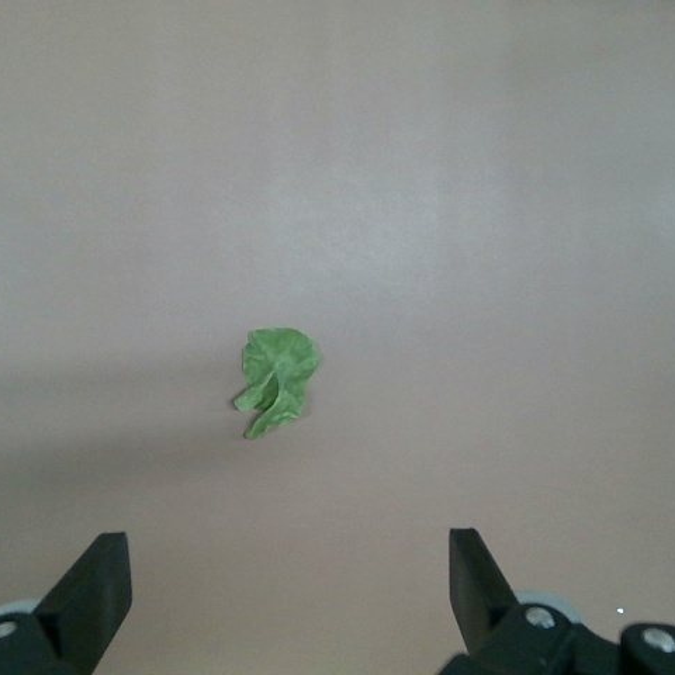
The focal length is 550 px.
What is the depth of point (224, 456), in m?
0.650
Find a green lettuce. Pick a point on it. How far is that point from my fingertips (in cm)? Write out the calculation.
Where the fingertips would meet: at (290, 537), depth ≈ 16.4 cm
Green lettuce: at (281, 357), depth ≈ 63.4 cm
Forward = object depth - fingertip depth = 63.4 - 16.4 = 47.0 cm
Right of the fingertips ≈ -4.1 cm
Down from the fingertips ≈ -3.9 cm
Distance = √(forward² + right² + down²) = √(47.0² + (-4.1)² + (-3.9)²) = 47.3 cm
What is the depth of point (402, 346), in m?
0.657
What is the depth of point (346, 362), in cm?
65.2
